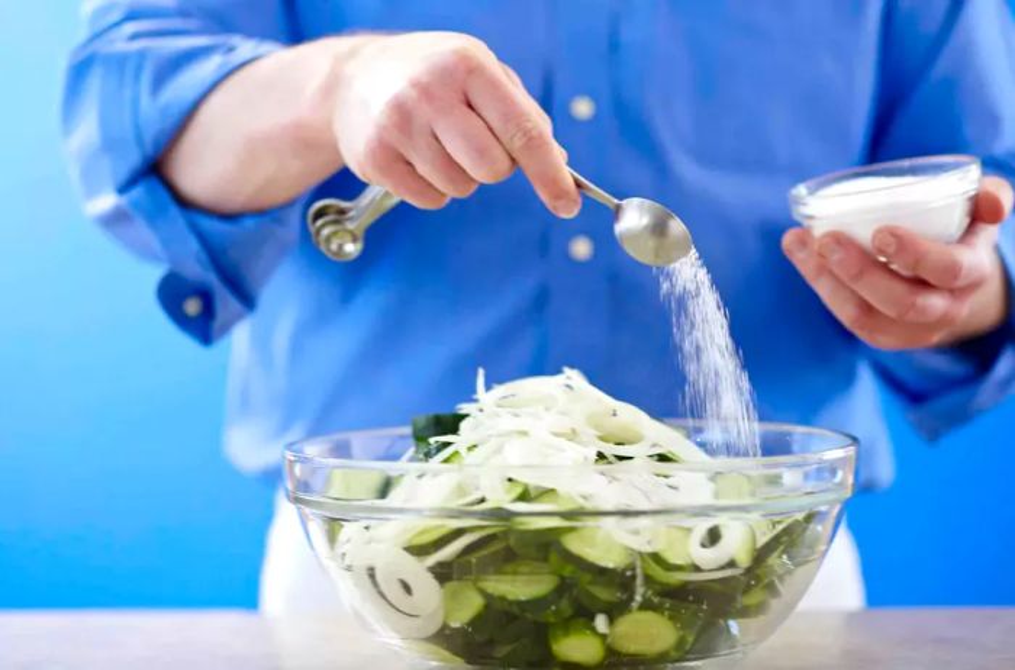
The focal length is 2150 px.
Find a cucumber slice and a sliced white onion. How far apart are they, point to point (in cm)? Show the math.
Cucumber slice: pixel (519, 582), depth ~ 82.8 cm
Sliced white onion: pixel (395, 590), depth ~ 85.9 cm
Difference in the image plane ~ 5.0 cm
Depth difference = 85.9 - 82.8 = 3.1 cm
Total distance = sqrt(difference in the image plane**2 + depth difference**2) = sqrt(5.0**2 + 3.1**2) = 5.9 cm
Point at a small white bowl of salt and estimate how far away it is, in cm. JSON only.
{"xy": [892, 197], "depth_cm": 119.0}
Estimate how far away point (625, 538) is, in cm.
82.9
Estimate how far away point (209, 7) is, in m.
1.347
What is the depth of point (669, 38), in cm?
134.0
